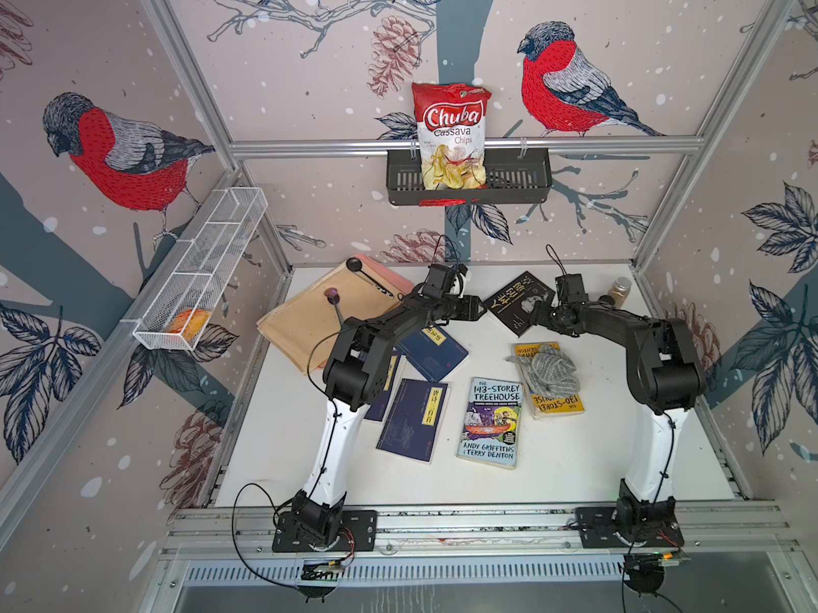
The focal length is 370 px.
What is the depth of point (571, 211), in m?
1.163
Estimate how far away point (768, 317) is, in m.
0.787
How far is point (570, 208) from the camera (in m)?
1.149
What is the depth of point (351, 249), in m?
1.238
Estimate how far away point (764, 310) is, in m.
0.797
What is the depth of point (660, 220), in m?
1.119
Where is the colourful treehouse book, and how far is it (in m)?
(492, 408), 0.890 m
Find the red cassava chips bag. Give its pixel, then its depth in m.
(451, 136), 0.834 m
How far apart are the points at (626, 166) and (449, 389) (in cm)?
78.5
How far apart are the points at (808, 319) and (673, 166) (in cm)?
53.1
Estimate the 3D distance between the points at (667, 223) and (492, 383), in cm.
72.6
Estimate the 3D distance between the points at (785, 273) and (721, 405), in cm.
37.0
